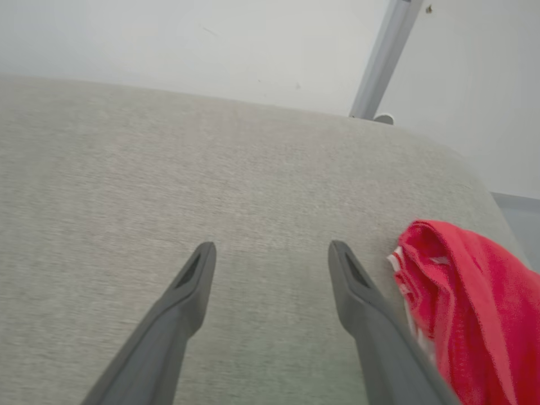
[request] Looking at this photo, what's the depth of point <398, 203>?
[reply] Estimated at 25.9 cm.
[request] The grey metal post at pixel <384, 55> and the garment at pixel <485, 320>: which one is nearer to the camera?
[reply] the garment
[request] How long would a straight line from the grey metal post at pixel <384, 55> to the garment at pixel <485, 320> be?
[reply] The distance is about 45.2 cm.
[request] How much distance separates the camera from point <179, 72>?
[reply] Somewhere near 46.7 cm.
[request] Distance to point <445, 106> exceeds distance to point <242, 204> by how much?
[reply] Depth difference is 32.2 cm.
